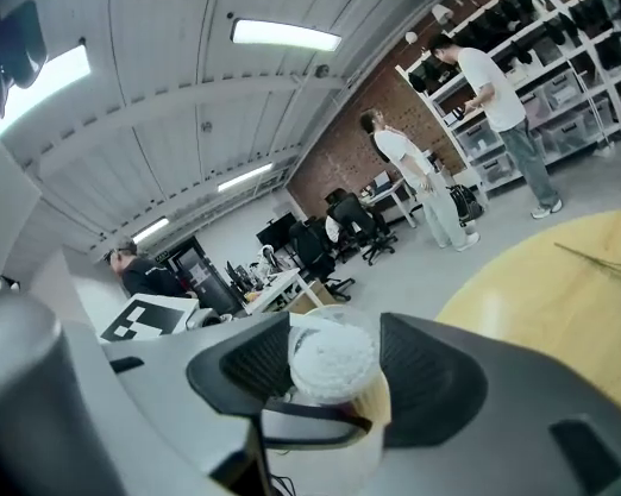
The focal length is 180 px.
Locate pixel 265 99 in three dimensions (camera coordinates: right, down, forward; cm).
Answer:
(-71.1, -211.4, 208.7)

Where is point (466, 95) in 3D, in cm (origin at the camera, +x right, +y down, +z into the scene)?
(192.1, -189.0, 125.9)

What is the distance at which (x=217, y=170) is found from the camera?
10.148ft

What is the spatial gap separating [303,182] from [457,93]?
4031 mm

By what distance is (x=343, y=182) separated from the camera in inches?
151.02

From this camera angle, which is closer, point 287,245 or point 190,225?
point 190,225

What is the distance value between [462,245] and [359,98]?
2900 millimetres

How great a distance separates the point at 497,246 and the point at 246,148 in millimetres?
3896

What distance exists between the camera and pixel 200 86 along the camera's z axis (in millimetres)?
1284

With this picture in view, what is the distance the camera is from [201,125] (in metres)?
1.861

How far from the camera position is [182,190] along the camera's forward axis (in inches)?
113.59

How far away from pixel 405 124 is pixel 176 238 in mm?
5436

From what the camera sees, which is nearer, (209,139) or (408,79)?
(408,79)

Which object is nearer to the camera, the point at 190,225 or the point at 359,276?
the point at 359,276

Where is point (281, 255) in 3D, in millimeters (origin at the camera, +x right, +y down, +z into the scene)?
(-805, 202, 4984)

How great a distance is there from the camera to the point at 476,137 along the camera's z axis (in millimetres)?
1187

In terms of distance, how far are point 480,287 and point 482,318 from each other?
3.19 inches

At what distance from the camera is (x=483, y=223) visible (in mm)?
1340

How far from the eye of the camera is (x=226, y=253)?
444.1cm

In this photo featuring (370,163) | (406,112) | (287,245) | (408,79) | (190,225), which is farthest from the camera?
(287,245)

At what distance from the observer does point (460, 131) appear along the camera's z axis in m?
1.421

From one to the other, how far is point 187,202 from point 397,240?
147.25 inches

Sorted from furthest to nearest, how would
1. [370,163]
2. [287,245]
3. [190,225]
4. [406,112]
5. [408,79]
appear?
[287,245] > [190,225] > [370,163] > [406,112] > [408,79]
